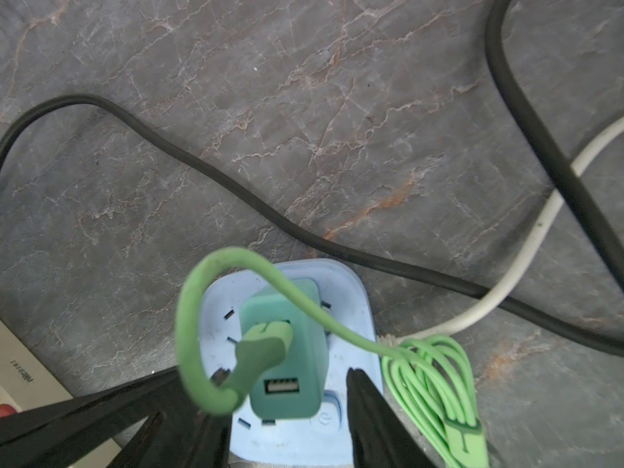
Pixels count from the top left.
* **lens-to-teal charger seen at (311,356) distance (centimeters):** 9.0
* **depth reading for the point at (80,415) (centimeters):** 9.1
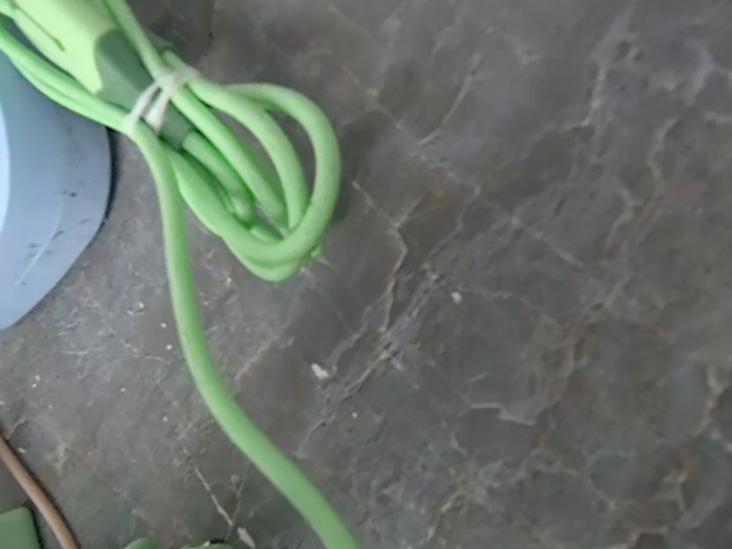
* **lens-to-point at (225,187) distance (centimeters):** 13.4
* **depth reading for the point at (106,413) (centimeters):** 19.8
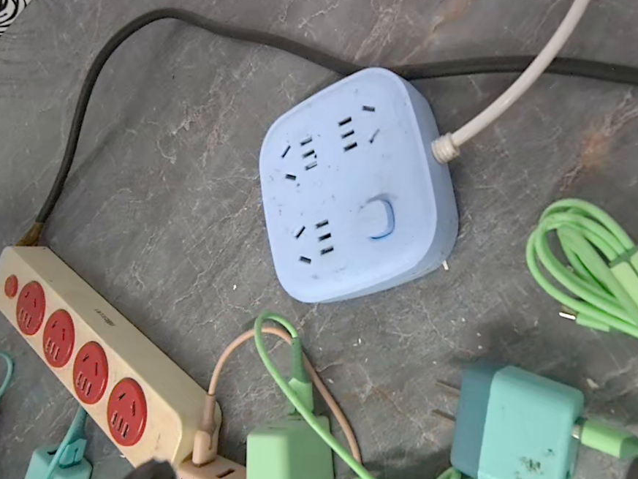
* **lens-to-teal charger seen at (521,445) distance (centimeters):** 18.6
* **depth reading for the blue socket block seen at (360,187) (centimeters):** 23.4
